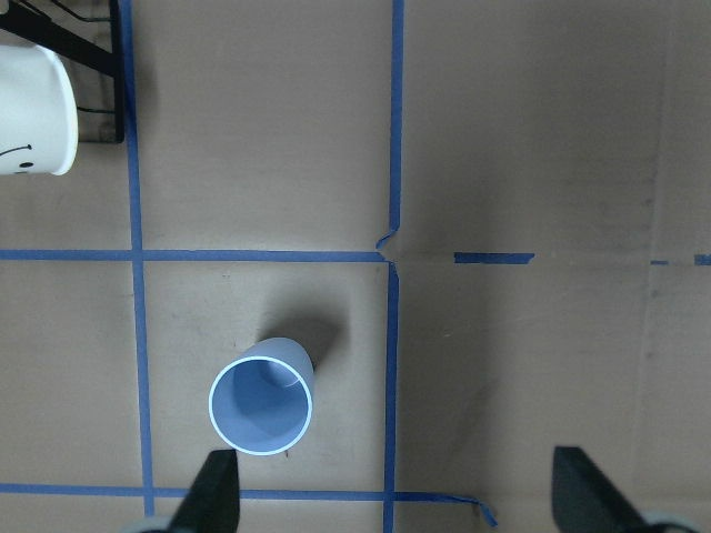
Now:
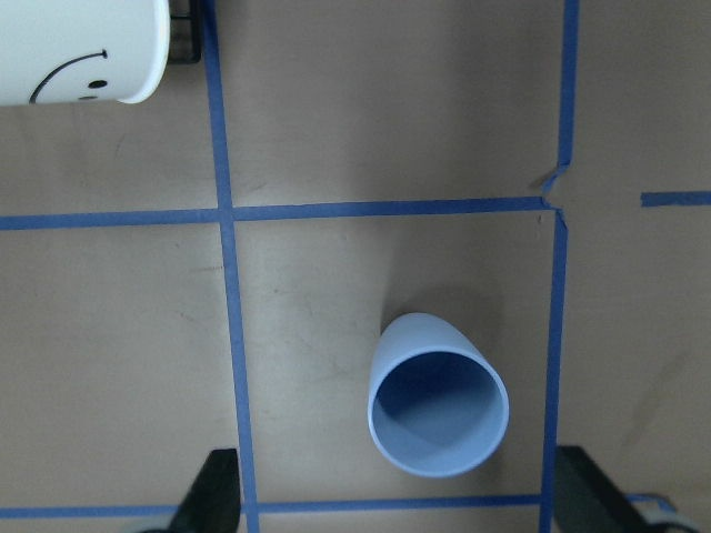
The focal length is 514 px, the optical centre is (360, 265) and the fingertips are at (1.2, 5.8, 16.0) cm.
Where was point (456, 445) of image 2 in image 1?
[284, 434]
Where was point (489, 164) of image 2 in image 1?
[338, 226]
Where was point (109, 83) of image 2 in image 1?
[35, 164]
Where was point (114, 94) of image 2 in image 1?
[42, 170]
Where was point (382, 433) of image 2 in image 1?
[224, 420]
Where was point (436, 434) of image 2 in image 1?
[270, 426]
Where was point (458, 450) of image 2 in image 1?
[281, 438]
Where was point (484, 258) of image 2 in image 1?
[335, 296]
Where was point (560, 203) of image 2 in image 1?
[392, 257]
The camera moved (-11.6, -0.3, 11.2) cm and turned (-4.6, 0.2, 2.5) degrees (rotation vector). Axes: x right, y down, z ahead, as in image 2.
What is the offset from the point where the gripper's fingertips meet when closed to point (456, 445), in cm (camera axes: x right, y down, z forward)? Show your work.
Same point in image 1: (284, 434)
Lens distortion: small
Corrected for the turn = (284, 434) rotated by (4.6, -0.2, -2.5) degrees = (290, 393)
Shift in x = 290 − 456 = -166 px
Pixels from centre = 290 − 360 = -70 px
Depth = (focal length × move right − pixels from centre × move ahead) ÷ shift = (514 × (-11.6) − (-70) × 11.2) ÷ (-166) = (-5962.4 − (-784)) ÷ (-166) = -5178.4 ÷ (-166) = 31.2 cm
Right of the camera = (x − centre x) × depth ÷ focal length = (456 − 360) × 31.2 ÷ 514 = 5.8 cm
Down from the camera = (y − centre y) × depth ÷ focal length = (445 − 265) × 31.2 ÷ 514 = 10.9 cm
Offset = (right, down, depth) − fingertips = (5.8, 10.9, 31.2) − (1.2, 5.8, 16.0) = (4.6, 5.1, 15.2) cm
If I closed now, would that point be between the fingertips? no
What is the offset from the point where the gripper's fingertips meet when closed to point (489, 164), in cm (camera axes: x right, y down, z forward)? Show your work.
Same point in image 1: (338, 226)
Lens distortion: small
Corrected for the turn = (338, 226) rotated by (4.6, -0.2, -2.5) degrees = (333, 185)
Shift in x = 333 − 489 = -156 px
Pixels from centre = 333 − 360 = -27 px
Depth = (focal length × move right − pixels from centre × move ahead) ÷ shift = (514 × (-11.6) − (-27) × 11.2) ÷ (-156) = (-5962.4 − (-302.4)) ÷ (-156) = -5660 ÷ (-156) = 36.3 cm
Right of the camera = (x − centre x) × depth ÷ focal length = (489 − 360) × 36.3 ÷ 514 = 9.1 cm
Down from the camera = (y − centre y) × depth ÷ focal length = (164 − 265) × 36.3 ÷ 514 = -7.1 cm
Offset = (right, down, depth) − fingertips = (9.1, -7.1, 36.3) − (1.2, 5.8, 16.0) = (7.9, -12.9, 20.3) cm
If I closed now, would that point be between the fingertips? no
